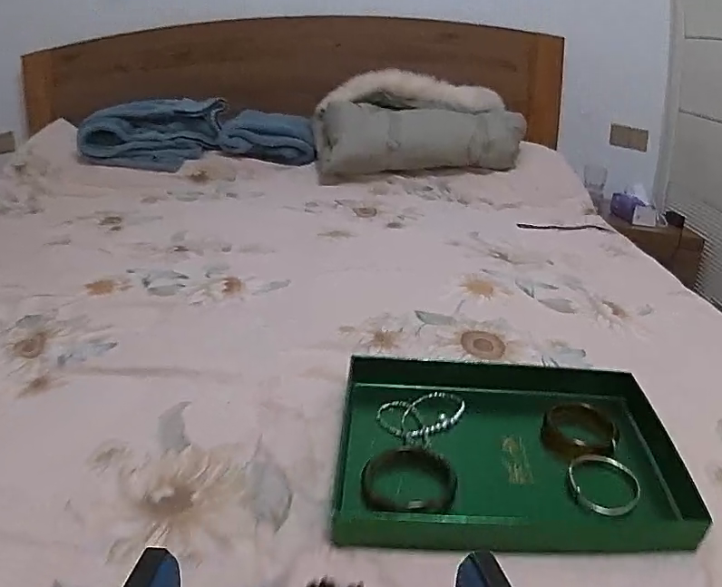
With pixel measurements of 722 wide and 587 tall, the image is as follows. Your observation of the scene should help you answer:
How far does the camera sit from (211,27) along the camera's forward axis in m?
1.68

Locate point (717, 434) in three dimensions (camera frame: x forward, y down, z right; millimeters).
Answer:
(491, 125, 379)

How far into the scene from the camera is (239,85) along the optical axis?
174.9 centimetres

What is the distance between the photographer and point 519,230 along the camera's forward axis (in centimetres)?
113.9

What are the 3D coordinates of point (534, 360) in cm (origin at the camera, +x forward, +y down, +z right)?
(61.9, 7.1, 20.0)

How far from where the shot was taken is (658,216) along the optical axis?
1763mm

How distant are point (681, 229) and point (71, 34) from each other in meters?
2.19

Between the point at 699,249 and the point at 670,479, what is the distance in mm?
1544

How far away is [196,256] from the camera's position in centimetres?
91.4

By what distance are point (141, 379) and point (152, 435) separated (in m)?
0.10

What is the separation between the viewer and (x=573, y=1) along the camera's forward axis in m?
1.70

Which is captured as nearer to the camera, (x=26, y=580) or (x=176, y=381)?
(x=26, y=580)

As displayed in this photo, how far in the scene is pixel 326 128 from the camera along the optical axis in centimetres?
145.9

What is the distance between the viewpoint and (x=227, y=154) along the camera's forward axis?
4.965 ft

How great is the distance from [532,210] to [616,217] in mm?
624

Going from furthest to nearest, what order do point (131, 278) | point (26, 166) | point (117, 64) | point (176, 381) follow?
point (117, 64)
point (26, 166)
point (131, 278)
point (176, 381)

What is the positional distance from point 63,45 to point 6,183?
0.63 m

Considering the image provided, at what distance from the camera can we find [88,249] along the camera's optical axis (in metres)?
0.98

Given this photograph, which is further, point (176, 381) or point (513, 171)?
point (513, 171)

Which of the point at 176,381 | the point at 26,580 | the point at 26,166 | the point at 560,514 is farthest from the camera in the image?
the point at 26,166

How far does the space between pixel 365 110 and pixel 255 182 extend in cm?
34.6

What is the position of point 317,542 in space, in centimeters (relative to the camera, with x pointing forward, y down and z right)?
(36.3, 17.3, -2.9)

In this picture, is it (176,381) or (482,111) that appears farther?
(482,111)
